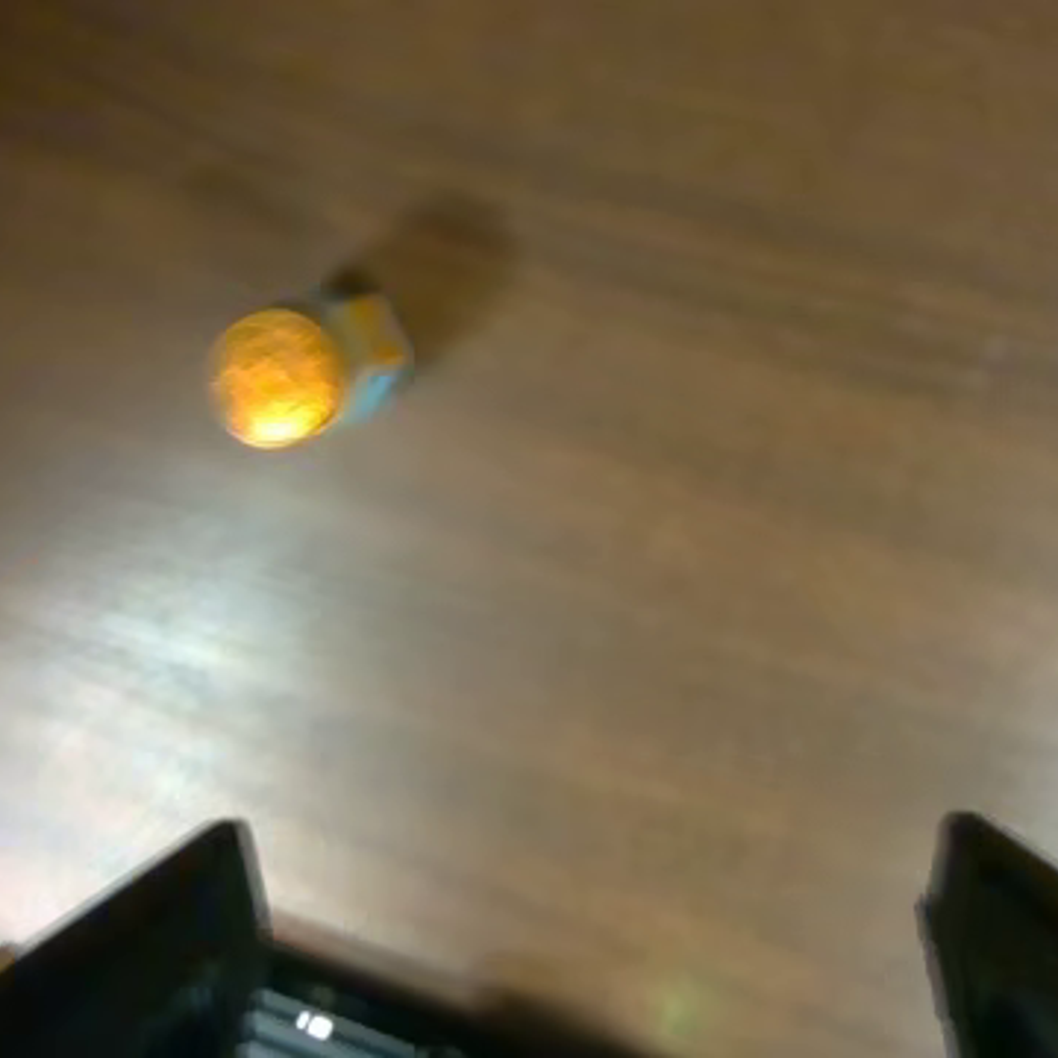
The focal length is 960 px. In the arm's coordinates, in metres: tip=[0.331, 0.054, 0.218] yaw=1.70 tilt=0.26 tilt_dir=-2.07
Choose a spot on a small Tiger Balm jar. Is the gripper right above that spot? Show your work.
Small Tiger Balm jar: pixel (312, 357)
Where the gripper would land: (754, 429)
Gap right in the picture ≈ -0.126 m
Gap up in the picture ≈ 0.026 m
Picture right, in the arm's axes = (cos(yaw), sin(yaw)) = (cos(1.70), sin(1.70)) = (-0.129, 0.992)
Picture up, in the arm's axes = (-sin(yaw), cos(yaw)) = (-0.992, -0.129)
Move = gap right · picture right + gap up · picture up = -0.126 · (-0.129, 0.992) + 0.026 · (-0.992, -0.129) = (-0.010, -0.128) m
New position = tip + move = (0.331, 0.054) + (-0.010, -0.128) = (0.321, -0.074) m
Distance to move = √((-0.010)² + (-0.128)²) = 0.128 m
Lined up (within 0.02 m)? 0.128 ≥ 0.02, so no
